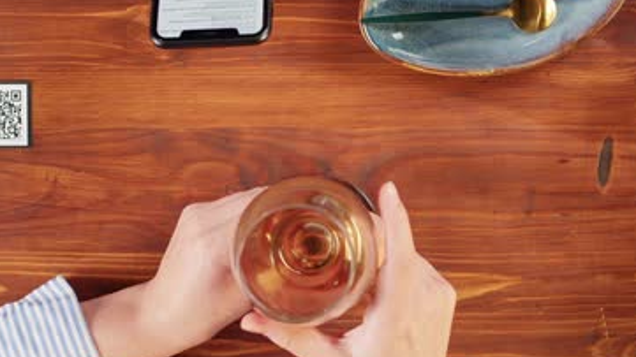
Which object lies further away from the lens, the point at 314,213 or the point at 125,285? The point at 125,285
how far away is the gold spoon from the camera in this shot Approximately 98.0 centimetres
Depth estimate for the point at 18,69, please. Approximately 102.2 centimetres
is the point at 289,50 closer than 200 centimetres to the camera Yes
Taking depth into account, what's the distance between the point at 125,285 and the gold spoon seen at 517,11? Approximately 38.5 centimetres
